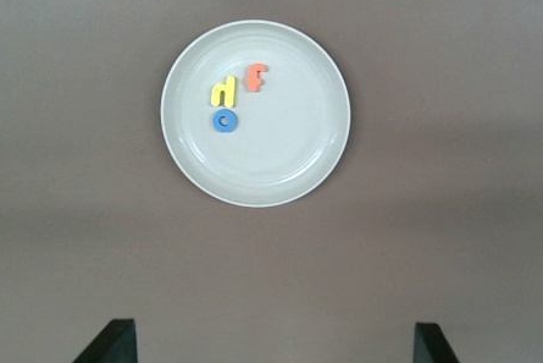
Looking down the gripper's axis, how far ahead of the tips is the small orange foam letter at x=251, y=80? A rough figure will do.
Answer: about 36 centimeters
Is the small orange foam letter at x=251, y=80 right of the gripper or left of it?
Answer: left
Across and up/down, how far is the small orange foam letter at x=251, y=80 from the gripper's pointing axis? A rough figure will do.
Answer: 5 centimeters left, 11 centimeters up
